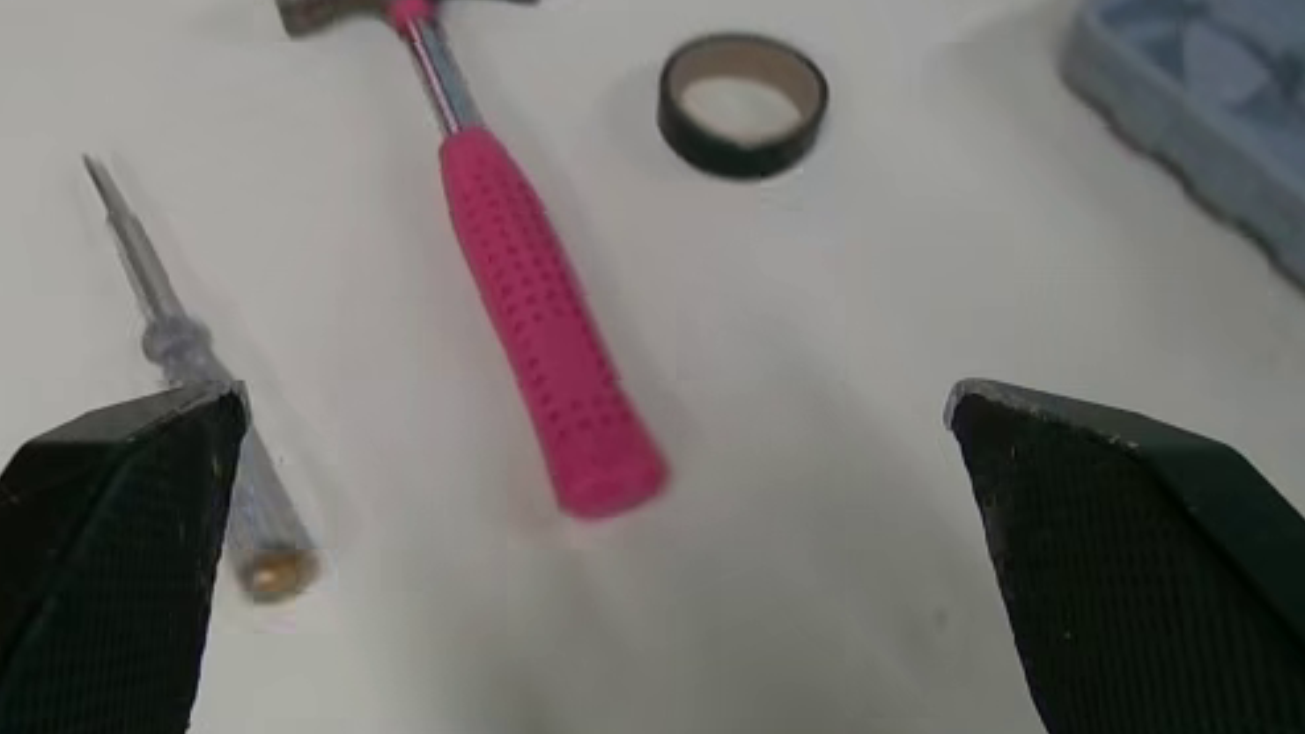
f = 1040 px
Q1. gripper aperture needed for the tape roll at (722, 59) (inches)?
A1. 1.7

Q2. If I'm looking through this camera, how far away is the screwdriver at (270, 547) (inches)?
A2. 8.0

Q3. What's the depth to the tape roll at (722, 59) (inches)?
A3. 10.8

